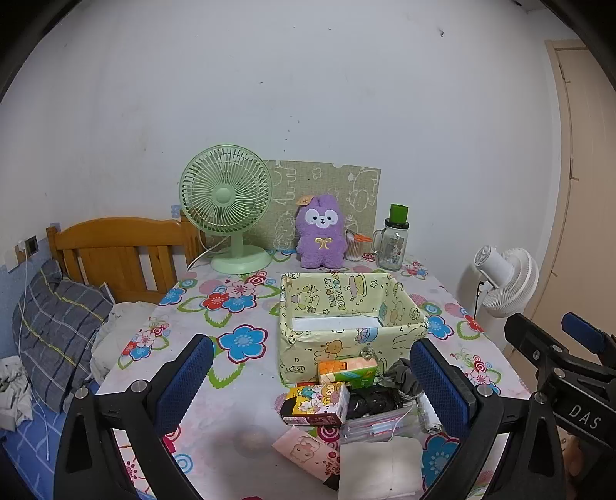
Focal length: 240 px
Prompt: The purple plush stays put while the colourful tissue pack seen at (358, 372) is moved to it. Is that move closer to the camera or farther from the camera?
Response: farther

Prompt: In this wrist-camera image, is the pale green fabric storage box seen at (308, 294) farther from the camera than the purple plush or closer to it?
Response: closer

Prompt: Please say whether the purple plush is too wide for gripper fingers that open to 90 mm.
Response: yes

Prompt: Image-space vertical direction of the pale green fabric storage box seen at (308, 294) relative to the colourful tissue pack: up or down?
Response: up

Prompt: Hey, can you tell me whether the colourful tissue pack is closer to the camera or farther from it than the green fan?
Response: closer

